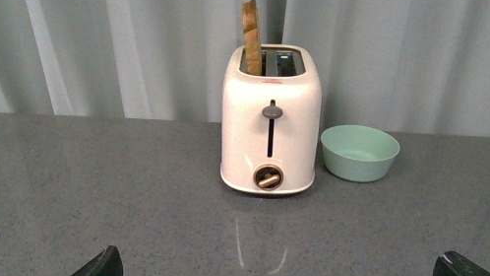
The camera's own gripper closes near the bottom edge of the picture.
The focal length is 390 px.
I need the approach-axis distance from the fingertips to the cream toaster. I need it in mm.
Answer: 361 mm
